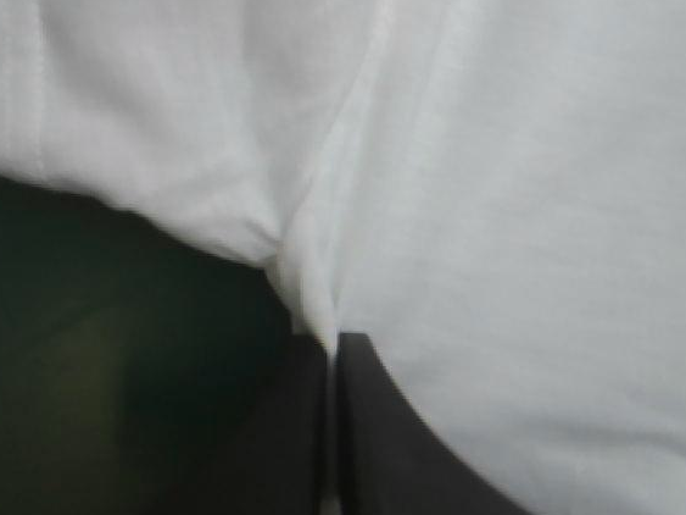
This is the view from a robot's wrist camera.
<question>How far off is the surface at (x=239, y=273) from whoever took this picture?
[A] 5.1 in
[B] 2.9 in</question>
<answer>A</answer>
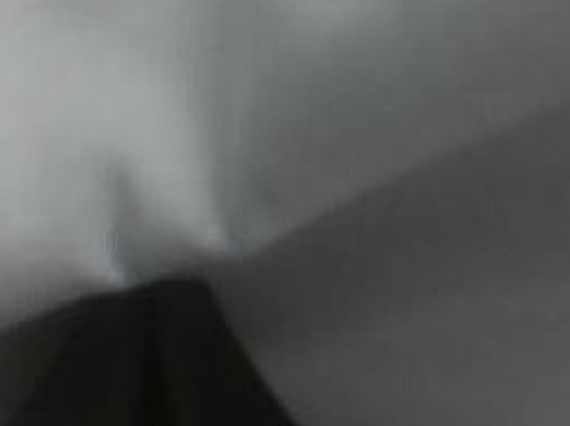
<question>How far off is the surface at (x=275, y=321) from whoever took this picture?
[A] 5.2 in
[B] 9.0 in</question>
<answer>A</answer>
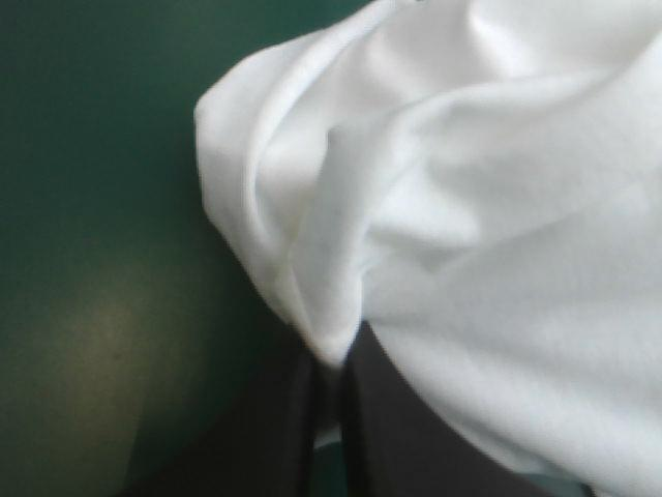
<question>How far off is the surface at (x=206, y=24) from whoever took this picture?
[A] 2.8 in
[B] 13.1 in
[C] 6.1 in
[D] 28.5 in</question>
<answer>C</answer>
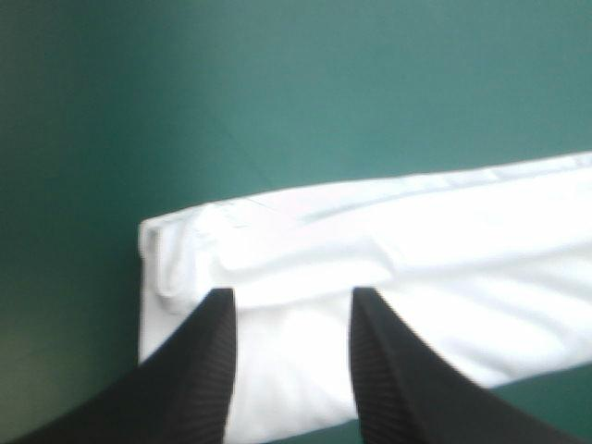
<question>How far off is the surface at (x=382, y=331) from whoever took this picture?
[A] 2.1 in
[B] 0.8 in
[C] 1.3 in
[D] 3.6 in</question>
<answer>D</answer>
